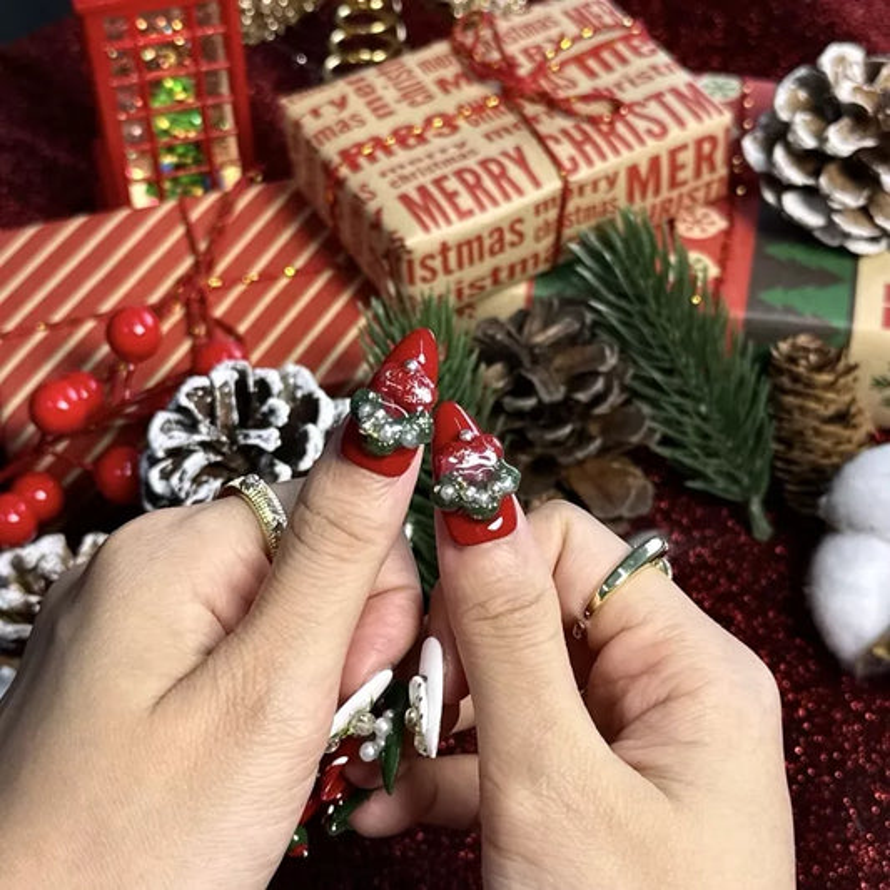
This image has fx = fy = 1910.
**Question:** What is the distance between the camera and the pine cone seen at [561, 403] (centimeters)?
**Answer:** 47.4 centimeters

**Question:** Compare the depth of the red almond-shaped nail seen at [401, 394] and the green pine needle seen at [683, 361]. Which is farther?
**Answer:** The green pine needle

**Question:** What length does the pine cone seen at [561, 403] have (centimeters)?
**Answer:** 5.7 centimeters

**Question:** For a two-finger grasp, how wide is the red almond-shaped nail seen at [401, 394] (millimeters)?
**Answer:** 12 millimeters

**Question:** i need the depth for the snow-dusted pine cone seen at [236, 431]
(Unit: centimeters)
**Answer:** 47.0 centimeters

